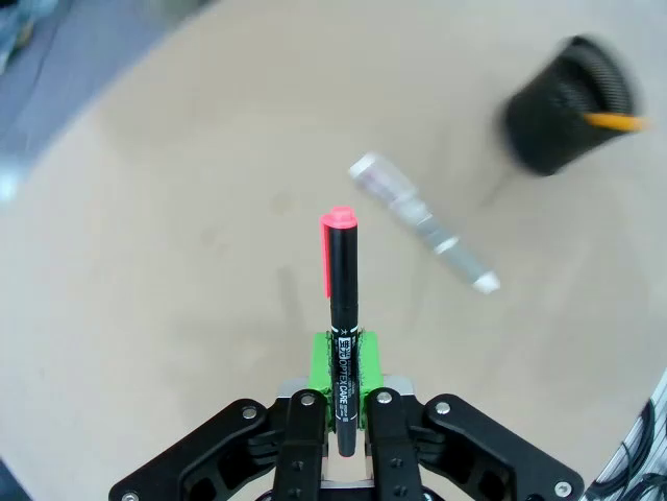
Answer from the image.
1. Determine whether the dark pen at pixel (x=343, y=303) or the spot at pixel (x=262, y=419) is closer to the camera.
the spot at pixel (x=262, y=419)
2. Please tell me the depth of the spot at pixel (x=427, y=446) as seen from the camera.
about 100 mm
3. Guess how far the spot at pixel (x=527, y=360) is from the lens.
about 269 mm
4. Quick one: depth of the spot at pixel (x=44, y=101)?
about 1053 mm
